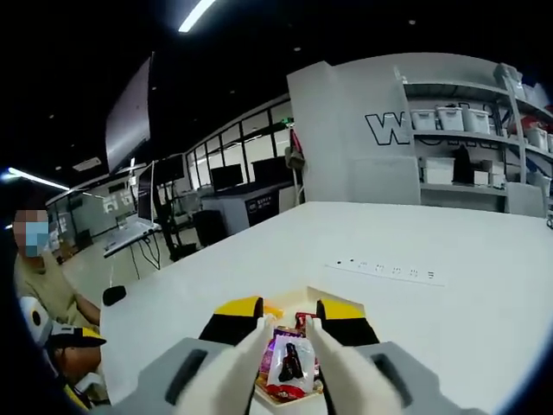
depth of the point at x=191, y=199
Use a full sentence. -> Seen from the camera, the point at x=191, y=199 lies at a depth of 4.50 metres.
Is distance camera to the point at x=306, y=170 smaller than 3.6 metres? Write 1 for yes and 0 for no. -> 1
How far away does the point at x=260, y=264 sit from the point where this was shot? Use a full sentence. -> The point at x=260, y=264 is at a depth of 0.49 metres.
